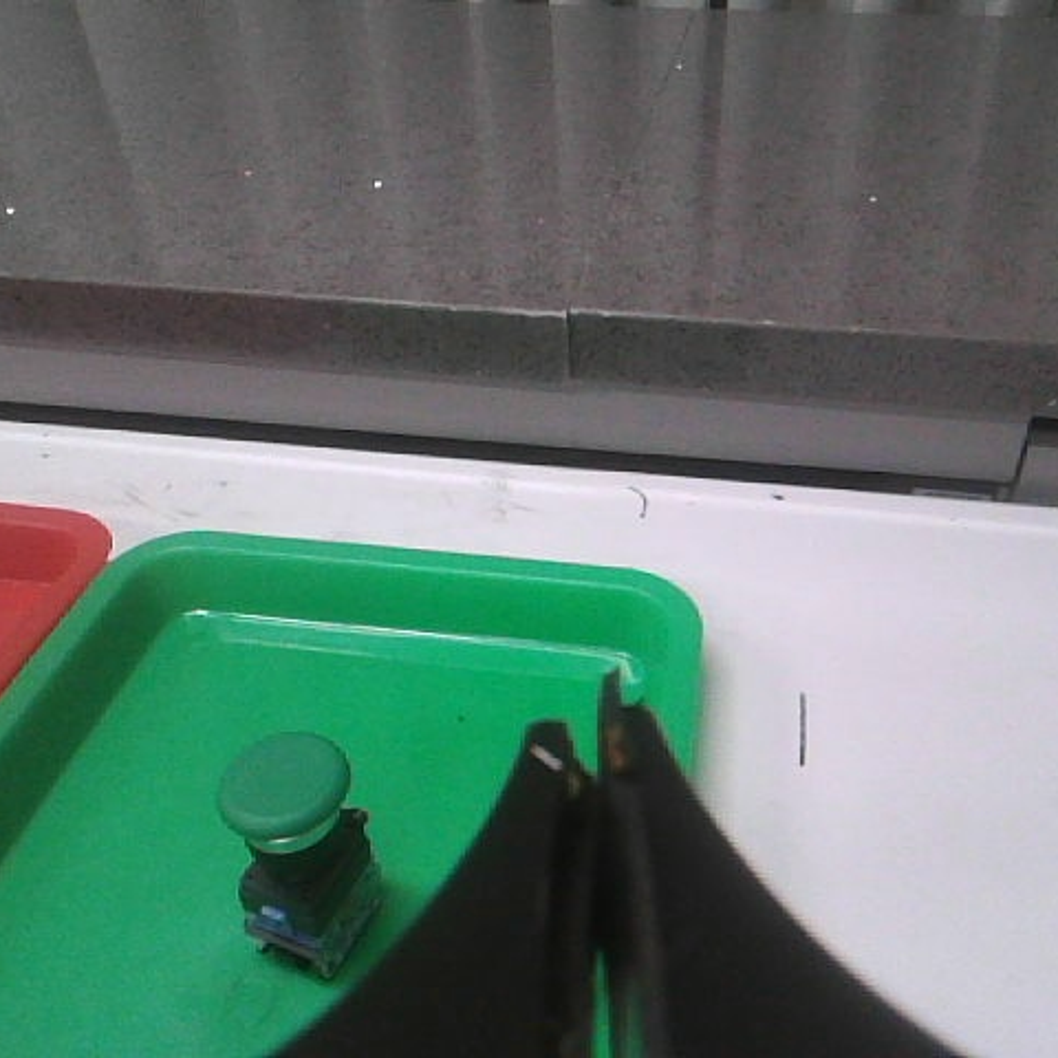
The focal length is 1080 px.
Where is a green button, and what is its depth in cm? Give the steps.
Pixel: (283, 792)
Opposite edges: (246, 839), (325, 739)
Apparent size = sqrt((325 - 246)**2 + (839 - 739)**2) = 127 px
Actual size ~ 3.6 cm
Depth = focal length * actual size / apparent size = 1080 * 3.6 / 127 = 30.6 cm
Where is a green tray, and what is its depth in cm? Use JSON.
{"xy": [58, 915], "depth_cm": 36.7}
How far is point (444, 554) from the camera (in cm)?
47.7
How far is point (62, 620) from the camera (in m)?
0.45
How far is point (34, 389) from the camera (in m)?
0.62
